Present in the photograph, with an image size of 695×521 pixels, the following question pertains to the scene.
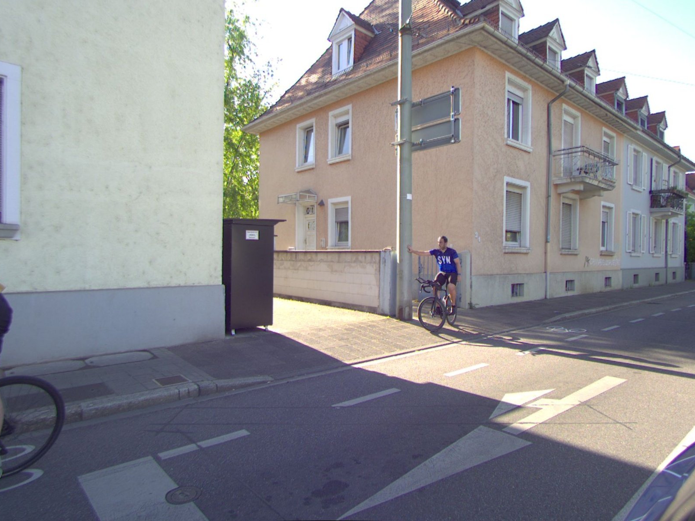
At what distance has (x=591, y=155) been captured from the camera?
603 inches

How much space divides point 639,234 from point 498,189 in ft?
47.8

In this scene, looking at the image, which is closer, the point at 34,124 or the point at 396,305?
the point at 34,124

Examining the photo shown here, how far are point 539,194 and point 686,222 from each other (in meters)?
20.7

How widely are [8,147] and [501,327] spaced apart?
30.0 feet

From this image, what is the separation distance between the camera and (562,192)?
16107mm

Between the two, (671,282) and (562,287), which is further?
(671,282)

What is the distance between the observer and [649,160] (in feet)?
76.2

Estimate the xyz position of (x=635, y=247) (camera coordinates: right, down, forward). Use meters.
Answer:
(14.74, -0.63, 22.72)

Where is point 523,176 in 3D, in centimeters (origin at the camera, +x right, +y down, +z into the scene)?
(565, -260, 1411)

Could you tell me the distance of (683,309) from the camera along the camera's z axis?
523 inches

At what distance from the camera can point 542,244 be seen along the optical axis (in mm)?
15110

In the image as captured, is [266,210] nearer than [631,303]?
No

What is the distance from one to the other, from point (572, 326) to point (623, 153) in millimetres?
14555

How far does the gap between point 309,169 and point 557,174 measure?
9348 millimetres

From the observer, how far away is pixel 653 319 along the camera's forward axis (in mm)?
11190

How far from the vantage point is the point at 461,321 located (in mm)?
9905

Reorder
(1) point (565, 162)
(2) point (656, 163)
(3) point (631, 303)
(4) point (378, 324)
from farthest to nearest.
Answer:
1. (2) point (656, 163)
2. (1) point (565, 162)
3. (3) point (631, 303)
4. (4) point (378, 324)

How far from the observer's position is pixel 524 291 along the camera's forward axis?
47.1ft

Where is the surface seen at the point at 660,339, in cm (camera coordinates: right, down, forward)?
(595, 145, 848)

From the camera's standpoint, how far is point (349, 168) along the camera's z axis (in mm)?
15963

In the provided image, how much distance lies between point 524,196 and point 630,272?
34.6 ft

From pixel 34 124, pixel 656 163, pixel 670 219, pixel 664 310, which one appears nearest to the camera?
pixel 34 124
